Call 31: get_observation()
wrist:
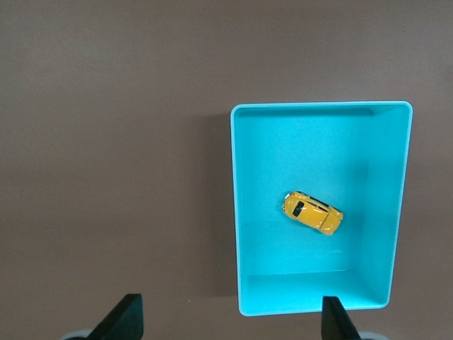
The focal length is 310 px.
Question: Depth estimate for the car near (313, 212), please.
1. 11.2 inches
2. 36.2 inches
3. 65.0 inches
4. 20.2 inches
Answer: 4

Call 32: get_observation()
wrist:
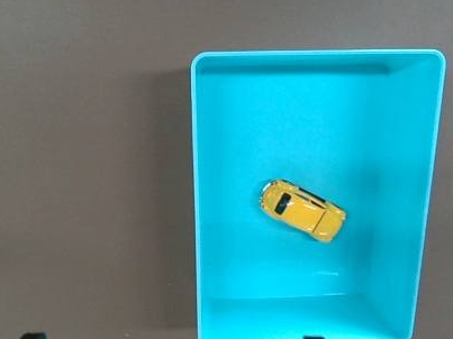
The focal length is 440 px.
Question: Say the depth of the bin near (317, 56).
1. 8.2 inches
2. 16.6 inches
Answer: 2

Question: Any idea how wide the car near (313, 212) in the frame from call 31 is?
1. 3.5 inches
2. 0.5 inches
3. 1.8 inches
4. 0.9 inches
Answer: 3

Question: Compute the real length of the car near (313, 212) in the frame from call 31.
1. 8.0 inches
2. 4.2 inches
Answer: 2

